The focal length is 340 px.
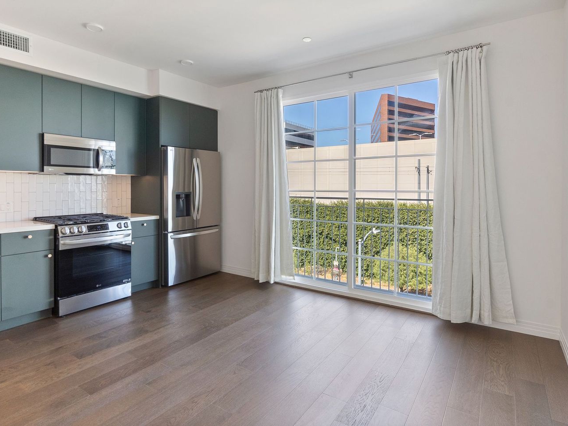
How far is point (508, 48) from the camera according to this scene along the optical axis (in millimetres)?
2913

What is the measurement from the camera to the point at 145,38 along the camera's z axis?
3277mm

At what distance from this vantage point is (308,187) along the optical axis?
431 centimetres

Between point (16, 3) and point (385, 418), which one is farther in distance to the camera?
point (16, 3)

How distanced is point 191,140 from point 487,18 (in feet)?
11.4

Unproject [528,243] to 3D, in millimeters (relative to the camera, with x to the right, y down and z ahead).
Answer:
(2051, 259, 2887)

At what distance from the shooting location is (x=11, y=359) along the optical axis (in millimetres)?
2477

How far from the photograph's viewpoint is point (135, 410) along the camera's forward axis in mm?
1904

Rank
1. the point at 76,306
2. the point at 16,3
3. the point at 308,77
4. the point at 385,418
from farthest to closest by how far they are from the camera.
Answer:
the point at 308,77
the point at 76,306
the point at 16,3
the point at 385,418

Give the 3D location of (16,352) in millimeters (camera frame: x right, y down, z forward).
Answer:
(-2032, 1056, 2586)

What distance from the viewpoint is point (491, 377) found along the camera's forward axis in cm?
226

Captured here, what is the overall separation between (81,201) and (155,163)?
0.96 meters

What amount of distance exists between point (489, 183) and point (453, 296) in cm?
103

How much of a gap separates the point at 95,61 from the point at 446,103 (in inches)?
141

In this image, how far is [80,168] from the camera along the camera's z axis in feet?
12.1

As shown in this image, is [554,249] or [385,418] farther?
[554,249]

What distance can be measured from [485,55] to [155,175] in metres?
3.68

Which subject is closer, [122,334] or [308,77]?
[122,334]

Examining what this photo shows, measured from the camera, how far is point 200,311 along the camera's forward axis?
3.45 m

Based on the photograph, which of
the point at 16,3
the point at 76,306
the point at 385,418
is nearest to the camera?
the point at 385,418

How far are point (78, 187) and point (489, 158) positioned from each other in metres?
4.32

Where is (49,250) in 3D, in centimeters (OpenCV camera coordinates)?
(-223, 35, 323)

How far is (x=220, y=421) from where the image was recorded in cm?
182
